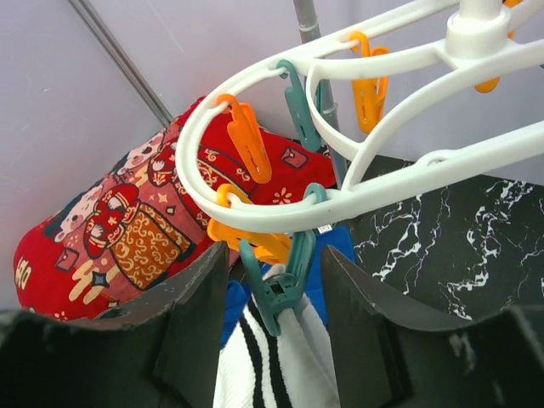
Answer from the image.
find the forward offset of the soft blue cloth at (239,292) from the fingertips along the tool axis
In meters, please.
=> 0.175 meters
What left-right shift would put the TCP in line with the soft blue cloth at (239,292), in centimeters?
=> left 5.9 centimeters
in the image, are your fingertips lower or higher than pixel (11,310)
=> higher
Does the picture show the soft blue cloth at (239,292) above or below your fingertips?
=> below
